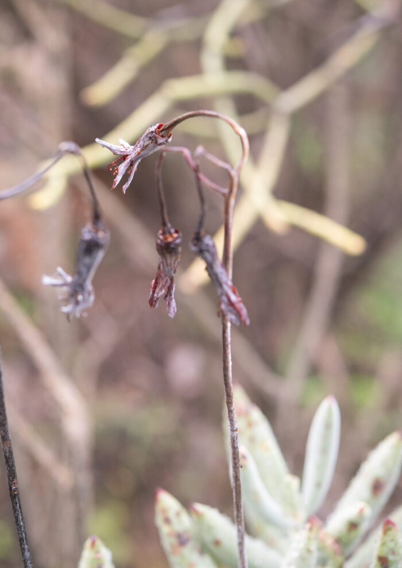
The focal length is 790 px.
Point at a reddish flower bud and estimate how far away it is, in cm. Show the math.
Position in the image: (220, 279)
Endpoints: (198, 236), (245, 324)
Size in the image = √((245 − 198)² + (324 − 236)²) = 100 px
True size ≈ 2.2 cm
Depth = focal length × true size ÷ size in the image = 790 × 2.2 ÷ 100 = 17.4 cm
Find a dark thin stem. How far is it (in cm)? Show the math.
Position in the image: (197, 185)
Endpoints: (174, 146), (196, 235)
Size in the image = √((196 − 174)² + (235 − 146)²) = 92 px
True size ≈ 2.0 cm
Depth = focal length × true size ÷ size in the image = 790 × 2.0 ÷ 92 = 17.2 cm
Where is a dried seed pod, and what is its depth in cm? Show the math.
Position in the image: (82, 270)
Endpoints: (67, 317), (99, 222)
Size in the image = √((99 − 67)² + (317 − 222)²) = 100 px
True size ≈ 2.4 cm
Depth = focal length × true size ÷ size in the image = 790 × 2.4 ÷ 100 = 19.0 cm
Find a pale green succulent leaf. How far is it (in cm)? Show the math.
Position in the image: (265, 453)
Endpoints: (235, 387), (296, 517)
Size in the image = √((296 − 235)² + (517 − 387)²) = 144 px
True size ≈ 4.5 cm
Depth = focal length × true size ÷ size in the image = 790 × 4.5 ÷ 144 = 24.7 cm
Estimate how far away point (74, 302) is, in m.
0.191
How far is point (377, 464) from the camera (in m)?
0.239
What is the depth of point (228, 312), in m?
0.171
